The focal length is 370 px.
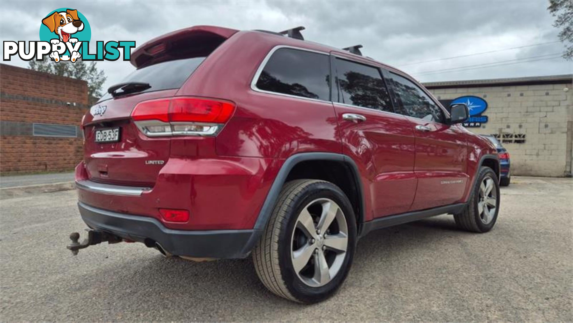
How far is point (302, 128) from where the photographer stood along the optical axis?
7.84 feet

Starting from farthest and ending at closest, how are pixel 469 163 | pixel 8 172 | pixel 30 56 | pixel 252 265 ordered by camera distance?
pixel 8 172 → pixel 30 56 → pixel 469 163 → pixel 252 265

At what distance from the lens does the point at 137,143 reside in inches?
86.7

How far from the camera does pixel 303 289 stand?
231 centimetres

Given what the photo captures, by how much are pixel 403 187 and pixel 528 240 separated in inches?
80.5

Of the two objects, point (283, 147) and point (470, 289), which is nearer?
point (283, 147)

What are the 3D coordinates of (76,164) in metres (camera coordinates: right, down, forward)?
(-10.65, 0.15, 18.70)

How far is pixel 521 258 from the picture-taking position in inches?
133

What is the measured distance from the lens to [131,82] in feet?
8.02

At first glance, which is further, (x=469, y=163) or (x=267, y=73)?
(x=469, y=163)

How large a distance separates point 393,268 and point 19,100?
693 inches

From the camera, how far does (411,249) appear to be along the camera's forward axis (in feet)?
12.0

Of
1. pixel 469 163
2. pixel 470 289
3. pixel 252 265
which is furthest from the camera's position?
pixel 469 163

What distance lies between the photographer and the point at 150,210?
6.80 feet

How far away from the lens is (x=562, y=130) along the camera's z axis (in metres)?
15.4

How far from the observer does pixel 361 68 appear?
316 centimetres

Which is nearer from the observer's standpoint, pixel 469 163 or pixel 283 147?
pixel 283 147

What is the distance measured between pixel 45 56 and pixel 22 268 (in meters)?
34.0

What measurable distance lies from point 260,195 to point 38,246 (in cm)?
312

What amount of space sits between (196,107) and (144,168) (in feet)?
1.64

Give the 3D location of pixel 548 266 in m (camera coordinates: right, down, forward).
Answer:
(2.28, 0.91, 3.20)

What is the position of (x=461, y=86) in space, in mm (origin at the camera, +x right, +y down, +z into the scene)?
(7915, -3356, 16625)

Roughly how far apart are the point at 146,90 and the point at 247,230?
110cm
